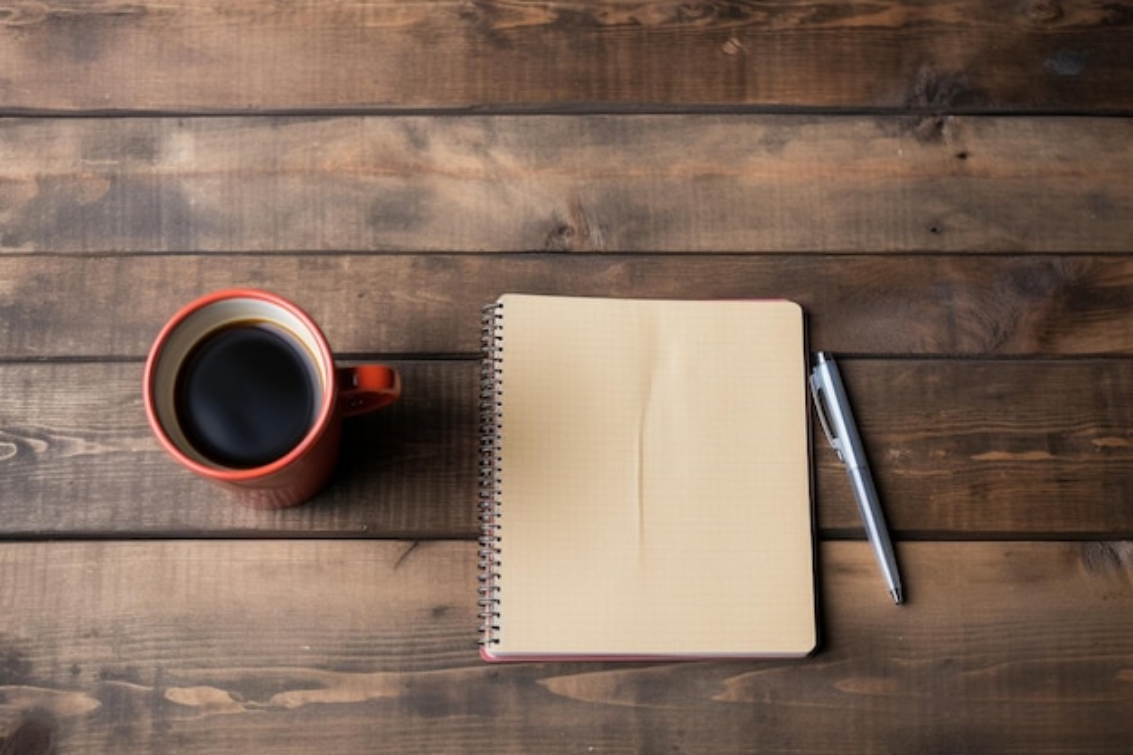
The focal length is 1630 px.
Estimate the distance that separates the metal spiral binding near <489, 468> and the ballpoint pen near <853, 462>.
1: 63.4 centimetres
2: 28.8 centimetres
3: 19.4 centimetres
4: 42.7 centimetres
3
I'm about to grab the red coffee mug. How wide is it?
1: 17.3 centimetres
2: 9.4 centimetres
2
Pick the larger object: the ballpoint pen or the metal spiral binding.
1: the metal spiral binding
2: the ballpoint pen
1
Please give distance of the spiral notebook near <643, 480> from the silver pen clip near <824, 413>.
1: 6.6 centimetres
2: 10.7 centimetres
2
